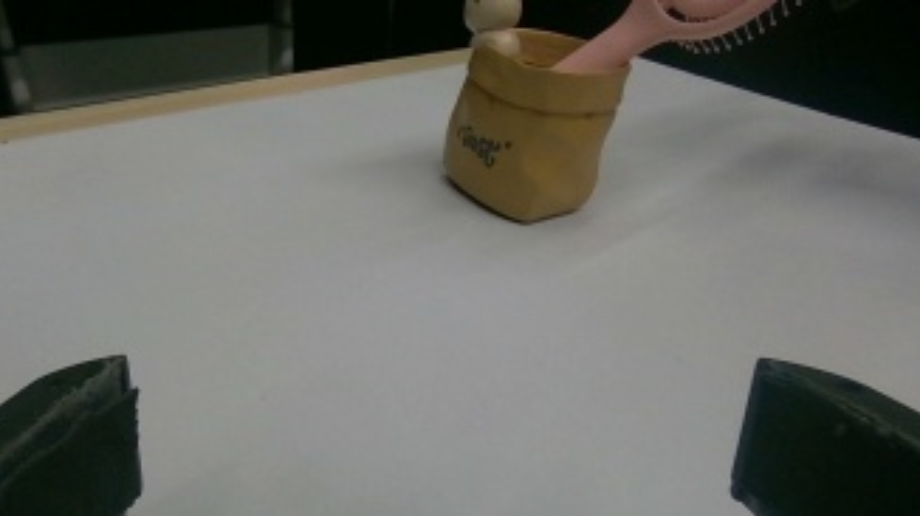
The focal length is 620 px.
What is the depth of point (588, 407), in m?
0.220
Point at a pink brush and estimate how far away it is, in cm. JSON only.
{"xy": [619, 40], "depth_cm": 29.0}
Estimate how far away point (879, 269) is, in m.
0.325
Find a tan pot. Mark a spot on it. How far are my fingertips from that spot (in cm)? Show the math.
Where the fingertips would meet: pixel (432, 378), depth: about 11.4 cm
Tan pot: pixel (531, 117), depth: about 28.5 cm
Ahead = object depth - fingertip depth = 28.5 - 11.4 = 17.1 cm
Right of the fingertips: about 6.1 cm
Down from the fingertips: about -11.1 cm
Distance = sqrt(ahead^2 + right^2 + down^2) = sqrt(17.1^2 + 6.1^2 + (-11.1)^2) = 21.3 cm
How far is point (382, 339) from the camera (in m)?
0.238
